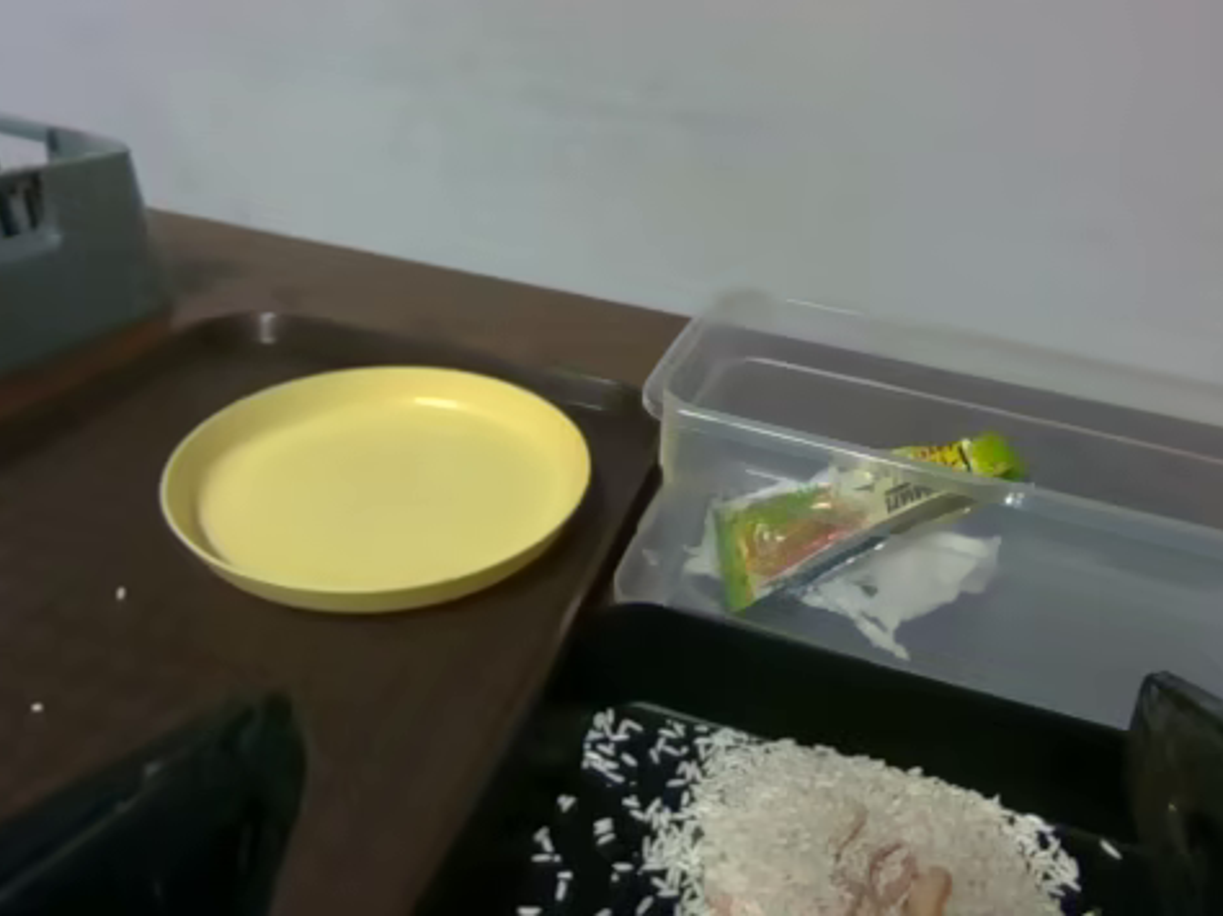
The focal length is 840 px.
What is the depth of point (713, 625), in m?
0.295
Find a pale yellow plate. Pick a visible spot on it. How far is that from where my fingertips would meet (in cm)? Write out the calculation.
Where the fingertips would meet: at (695, 755), depth ≈ 9.5 cm
Pale yellow plate: at (375, 488), depth ≈ 39.5 cm
Forward = object depth − fingertip depth = 39.5 − 9.5 = 30.0 cm
Right of the fingertips ≈ -15.2 cm
Down from the fingertips ≈ -1.6 cm
Straight-line distance = √(forward² + right² + down²) = √(30.0² + (-15.2)² + (-1.6)²) = 33.7 cm
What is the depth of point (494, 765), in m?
0.252
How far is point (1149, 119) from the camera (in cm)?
49.1
